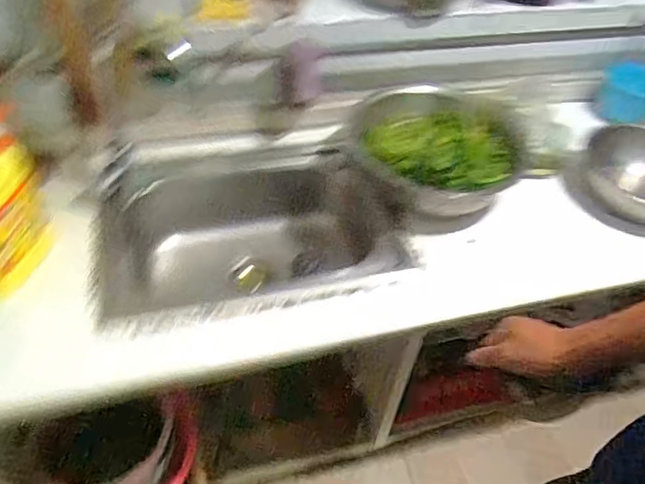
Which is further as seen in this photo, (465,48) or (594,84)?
(594,84)

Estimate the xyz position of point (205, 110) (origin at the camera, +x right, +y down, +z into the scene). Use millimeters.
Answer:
(-233, -263, 1059)

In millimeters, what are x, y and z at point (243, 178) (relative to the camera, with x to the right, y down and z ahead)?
(-163, -132, 1099)

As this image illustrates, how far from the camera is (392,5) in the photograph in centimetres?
100.9

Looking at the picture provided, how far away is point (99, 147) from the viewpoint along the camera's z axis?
98.4 centimetres

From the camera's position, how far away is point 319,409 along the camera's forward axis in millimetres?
1370

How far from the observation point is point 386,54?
1058 millimetres

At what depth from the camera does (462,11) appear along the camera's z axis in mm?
1069

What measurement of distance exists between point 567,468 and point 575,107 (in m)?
0.943

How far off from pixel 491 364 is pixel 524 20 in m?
0.823

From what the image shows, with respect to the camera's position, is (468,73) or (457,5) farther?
(468,73)

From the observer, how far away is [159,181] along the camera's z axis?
3.466 feet

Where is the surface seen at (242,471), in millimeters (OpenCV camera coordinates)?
(-202, 577, 1329)

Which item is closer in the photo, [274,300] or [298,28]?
[274,300]

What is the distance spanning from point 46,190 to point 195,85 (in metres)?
0.337

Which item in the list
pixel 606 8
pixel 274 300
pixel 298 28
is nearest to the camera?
pixel 274 300

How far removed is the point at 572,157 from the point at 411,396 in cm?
71.5

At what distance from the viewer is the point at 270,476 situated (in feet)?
4.410

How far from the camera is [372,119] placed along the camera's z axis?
44.74 inches

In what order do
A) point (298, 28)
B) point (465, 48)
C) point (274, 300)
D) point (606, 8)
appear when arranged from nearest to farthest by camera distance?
1. point (274, 300)
2. point (298, 28)
3. point (465, 48)
4. point (606, 8)

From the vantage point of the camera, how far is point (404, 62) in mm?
1090

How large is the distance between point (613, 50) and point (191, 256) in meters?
1.096

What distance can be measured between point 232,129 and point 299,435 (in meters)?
0.789
